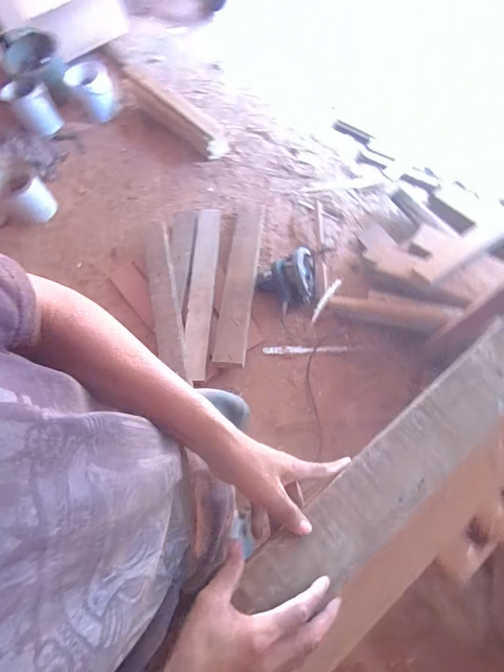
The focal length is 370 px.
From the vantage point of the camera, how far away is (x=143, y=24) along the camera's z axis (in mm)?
1825

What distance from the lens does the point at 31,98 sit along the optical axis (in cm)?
160.9

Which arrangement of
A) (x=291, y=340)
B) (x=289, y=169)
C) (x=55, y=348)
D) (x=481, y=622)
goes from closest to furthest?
(x=55, y=348)
(x=481, y=622)
(x=291, y=340)
(x=289, y=169)

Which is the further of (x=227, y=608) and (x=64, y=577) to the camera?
(x=227, y=608)

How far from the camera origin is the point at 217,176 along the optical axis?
1.62m

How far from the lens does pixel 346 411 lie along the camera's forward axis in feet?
4.12

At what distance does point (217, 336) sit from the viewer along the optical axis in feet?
4.24

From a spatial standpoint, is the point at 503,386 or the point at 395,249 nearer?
the point at 503,386

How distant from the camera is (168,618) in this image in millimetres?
334

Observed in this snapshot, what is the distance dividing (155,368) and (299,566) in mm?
264

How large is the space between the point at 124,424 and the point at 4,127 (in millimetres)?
1884

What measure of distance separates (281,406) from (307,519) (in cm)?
91.9

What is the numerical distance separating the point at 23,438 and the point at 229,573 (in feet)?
0.88

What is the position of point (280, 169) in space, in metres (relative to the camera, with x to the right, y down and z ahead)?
(0.137, -0.714, 1.585)

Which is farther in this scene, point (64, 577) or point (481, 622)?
point (481, 622)

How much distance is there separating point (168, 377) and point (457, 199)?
1.52 m

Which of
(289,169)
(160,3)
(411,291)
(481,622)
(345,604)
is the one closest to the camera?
(345,604)

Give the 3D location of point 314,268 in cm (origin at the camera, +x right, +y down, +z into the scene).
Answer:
(25.3, -26.0, 140.7)

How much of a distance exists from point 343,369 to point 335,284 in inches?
12.18

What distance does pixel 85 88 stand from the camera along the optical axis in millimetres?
1618

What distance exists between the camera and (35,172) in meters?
1.53

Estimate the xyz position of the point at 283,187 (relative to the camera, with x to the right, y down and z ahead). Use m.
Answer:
(0.147, -0.621, 1.546)

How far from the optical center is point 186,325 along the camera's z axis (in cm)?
134.4
